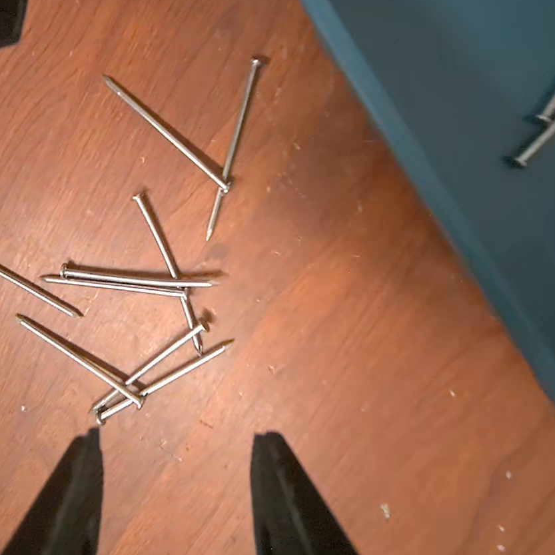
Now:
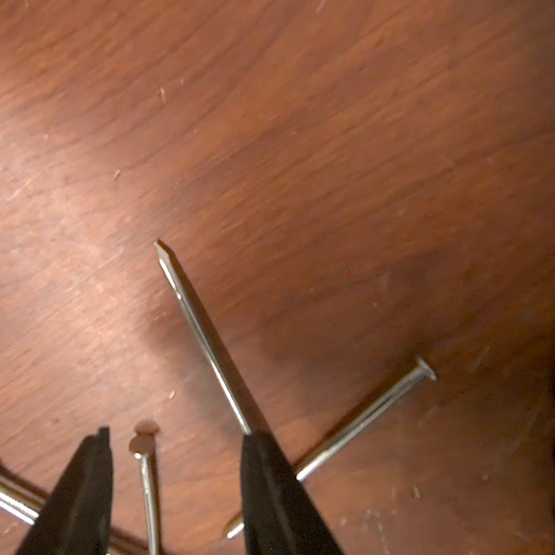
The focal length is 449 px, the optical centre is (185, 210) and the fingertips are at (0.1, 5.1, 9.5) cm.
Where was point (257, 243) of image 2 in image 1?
[149, 50]
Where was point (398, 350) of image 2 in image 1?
[243, 67]
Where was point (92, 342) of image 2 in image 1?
[92, 151]
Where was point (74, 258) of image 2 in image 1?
[67, 109]
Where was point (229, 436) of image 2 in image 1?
[184, 167]
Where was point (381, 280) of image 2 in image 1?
[216, 34]
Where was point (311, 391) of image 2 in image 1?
[212, 116]
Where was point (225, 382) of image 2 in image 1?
[168, 135]
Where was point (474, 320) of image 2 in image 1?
[270, 29]
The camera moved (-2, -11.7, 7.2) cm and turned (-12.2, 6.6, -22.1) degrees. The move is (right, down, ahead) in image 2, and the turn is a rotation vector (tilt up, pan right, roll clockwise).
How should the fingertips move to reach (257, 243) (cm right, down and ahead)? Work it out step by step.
Match in image 1: (149, 50)
Lens distortion: small
Corrected for the turn = (149, 50) rotated by (12.2, -6.6, 22.1) degrees = (181, -81)
Disparity in y = -81 - 243 = -324 px
Pixels from centre = -81 - 210 = -291 px
Depth = (focal length · move down - pixels from centre · move ahead) / disparity = (449 · (-11.7) - (-291) · 7.2) / (-324) = (-5253.3 - (-2095.2)) / (-324) = -3158.1 / (-324) = 9.7 cm
Right of the camera = (x - centre x) · depth / focal length = (257 - 185) · 9.7 / 449 = 1.6 cm
Down from the camera = (y - centre y) · depth / focal length = (243 - 210) · 9.7 / 449 = 0.7 cm
From the fingertips = (right, down, depth) - fingertips = (1.6, 0.7, 9.7) - (0.1, 5.1, 9.5) = (1.5, -4.4, 0.2) cm
If I closed now, would that point be between the fingertips? no
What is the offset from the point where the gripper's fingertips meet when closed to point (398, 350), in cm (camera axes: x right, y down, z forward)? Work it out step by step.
Match in image 1: (243, 67)
Lens distortion: small, but non-square pixels can throw off triangulation
Estimated depth ≈ 10.8 cm
Right of the camera ≈ 5.1 cm
Down from the camera ≈ 3.1 cm
From the fingertips = (right, down, depth) - fingertips = (5.1, 3.1, 10.8) - (0.1, 5.1, 9.5) = (5.0, -2.0, 1.3) cm
If I closed now, would that point be between the fingertips? no
